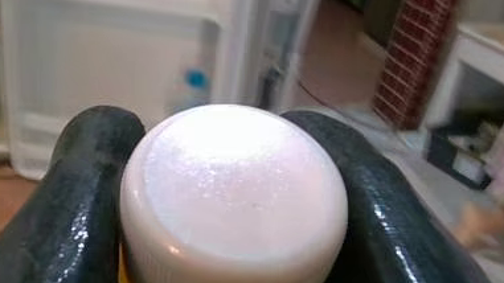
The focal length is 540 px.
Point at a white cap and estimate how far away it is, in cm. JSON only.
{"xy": [233, 199], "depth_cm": 6.5}
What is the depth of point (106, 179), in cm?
6.9
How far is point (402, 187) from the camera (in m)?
0.069
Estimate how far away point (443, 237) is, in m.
0.063
